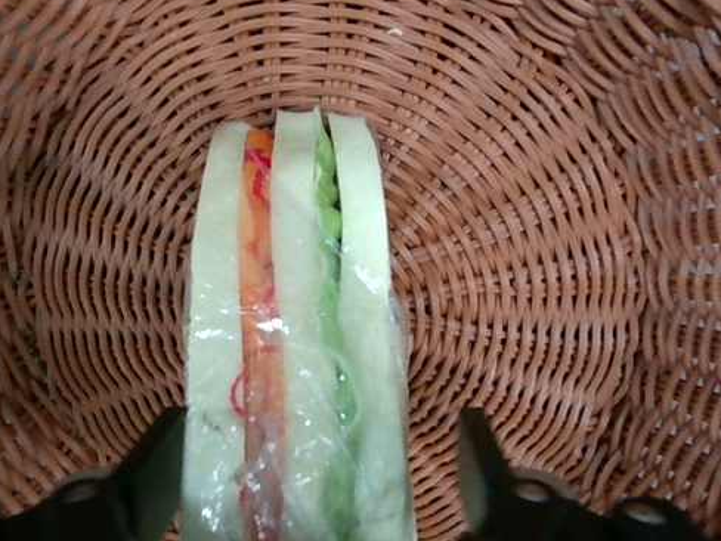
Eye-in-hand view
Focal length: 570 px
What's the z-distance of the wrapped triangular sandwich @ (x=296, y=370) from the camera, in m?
0.13
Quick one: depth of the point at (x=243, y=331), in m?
0.13
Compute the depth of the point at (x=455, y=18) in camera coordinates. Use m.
0.17
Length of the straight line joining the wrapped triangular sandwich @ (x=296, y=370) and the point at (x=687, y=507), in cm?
13
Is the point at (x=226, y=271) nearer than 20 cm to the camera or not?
Yes
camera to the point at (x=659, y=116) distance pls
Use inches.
6
